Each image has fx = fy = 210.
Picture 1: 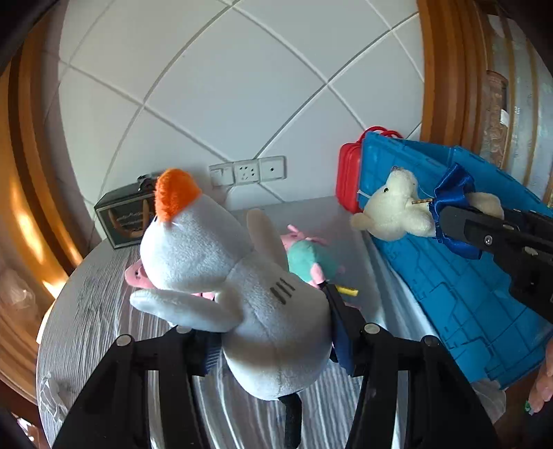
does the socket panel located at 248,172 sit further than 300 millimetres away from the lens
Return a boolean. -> True
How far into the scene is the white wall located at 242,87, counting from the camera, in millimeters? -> ~522 millimetres.
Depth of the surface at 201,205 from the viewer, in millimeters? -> ~86 millimetres.
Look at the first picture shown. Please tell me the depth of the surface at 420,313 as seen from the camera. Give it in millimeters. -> ~358 millimetres.
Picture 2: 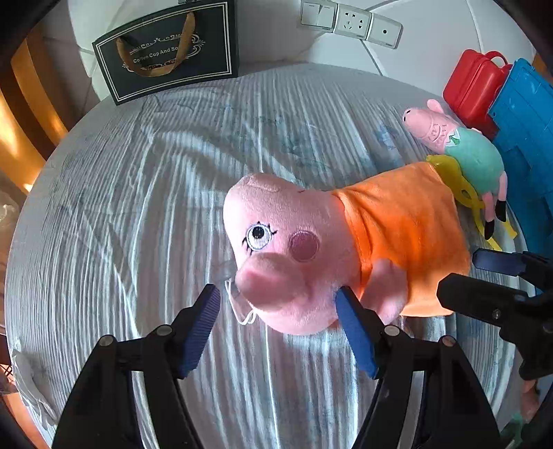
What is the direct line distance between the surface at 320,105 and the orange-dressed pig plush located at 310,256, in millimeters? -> ~276 millimetres.
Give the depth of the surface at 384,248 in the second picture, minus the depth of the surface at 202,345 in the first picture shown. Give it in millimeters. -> 61 millimetres.
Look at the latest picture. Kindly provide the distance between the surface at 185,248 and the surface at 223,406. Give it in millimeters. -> ~142 millimetres.
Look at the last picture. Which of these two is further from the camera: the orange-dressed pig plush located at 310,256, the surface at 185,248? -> The surface at 185,248.
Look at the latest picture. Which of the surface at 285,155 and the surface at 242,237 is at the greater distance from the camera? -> The surface at 285,155.
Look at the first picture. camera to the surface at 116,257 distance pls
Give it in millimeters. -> ~562 millimetres.
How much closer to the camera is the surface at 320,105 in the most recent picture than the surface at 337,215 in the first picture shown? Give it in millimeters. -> 411 millimetres.
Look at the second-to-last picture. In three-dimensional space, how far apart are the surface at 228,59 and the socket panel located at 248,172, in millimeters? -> ~384 millimetres.
